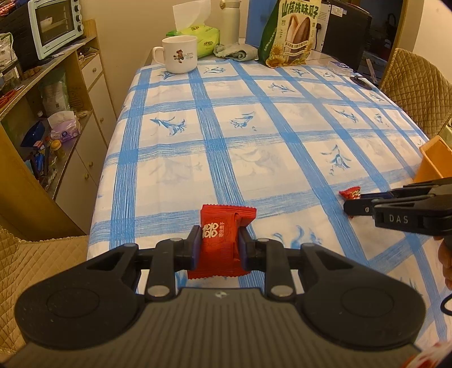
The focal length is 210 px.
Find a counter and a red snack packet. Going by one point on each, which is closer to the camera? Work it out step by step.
Counter: at (254, 136), depth ≈ 30.2 cm
Red snack packet: at (225, 241), depth ≈ 13.5 cm
Compare the depths: 13.5 < 30.2
Answer: red snack packet
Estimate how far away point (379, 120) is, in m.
0.381
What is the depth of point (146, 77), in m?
0.442
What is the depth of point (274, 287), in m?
0.062
